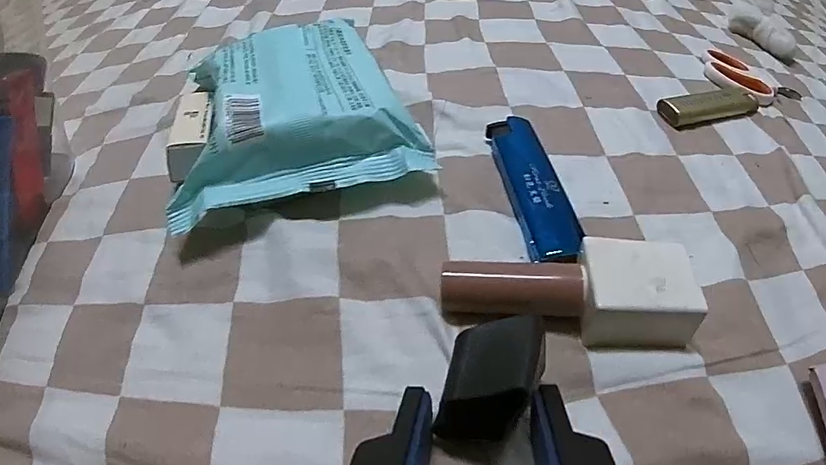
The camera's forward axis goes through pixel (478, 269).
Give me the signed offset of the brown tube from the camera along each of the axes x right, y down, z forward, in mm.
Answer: [11, 2, 141]
